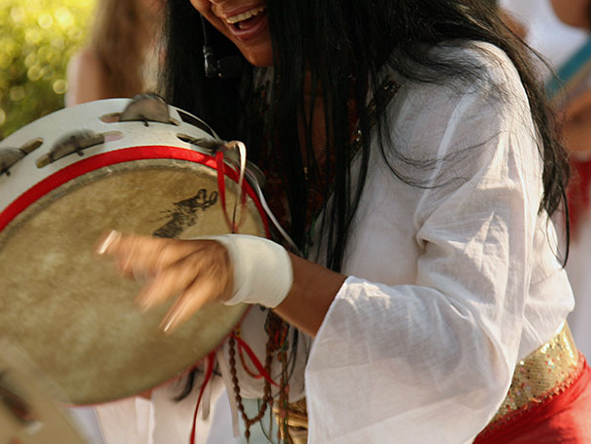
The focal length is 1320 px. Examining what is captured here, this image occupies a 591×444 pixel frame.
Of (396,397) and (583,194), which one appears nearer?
(396,397)

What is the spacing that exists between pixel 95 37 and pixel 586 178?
5.82 ft

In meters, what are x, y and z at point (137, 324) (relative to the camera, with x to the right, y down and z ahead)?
(-0.22, 0.15, 1.87)

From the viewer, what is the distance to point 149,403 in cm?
203

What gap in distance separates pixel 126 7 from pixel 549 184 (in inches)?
101

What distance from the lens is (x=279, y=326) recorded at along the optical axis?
1.86m

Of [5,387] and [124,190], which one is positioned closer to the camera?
[5,387]

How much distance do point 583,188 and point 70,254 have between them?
3228 mm

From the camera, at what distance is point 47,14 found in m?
8.81

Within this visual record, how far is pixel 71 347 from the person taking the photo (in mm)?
1787

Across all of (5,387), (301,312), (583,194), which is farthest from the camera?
(583,194)

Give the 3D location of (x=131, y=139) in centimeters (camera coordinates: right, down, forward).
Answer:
(-21, -10, 165)

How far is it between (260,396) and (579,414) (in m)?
0.46

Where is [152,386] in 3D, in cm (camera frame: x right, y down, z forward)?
(-21, 24, 190)

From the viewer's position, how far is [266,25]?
6.09 ft

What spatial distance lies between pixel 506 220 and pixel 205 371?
1.93 feet

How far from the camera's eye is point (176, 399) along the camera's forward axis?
6.60ft

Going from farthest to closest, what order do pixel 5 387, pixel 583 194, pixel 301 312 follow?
pixel 583 194
pixel 301 312
pixel 5 387

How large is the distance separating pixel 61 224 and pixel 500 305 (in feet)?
1.81

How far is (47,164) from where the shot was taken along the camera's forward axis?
161 cm

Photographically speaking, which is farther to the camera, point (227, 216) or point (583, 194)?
point (583, 194)

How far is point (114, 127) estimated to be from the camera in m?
1.66

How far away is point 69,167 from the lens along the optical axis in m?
1.61
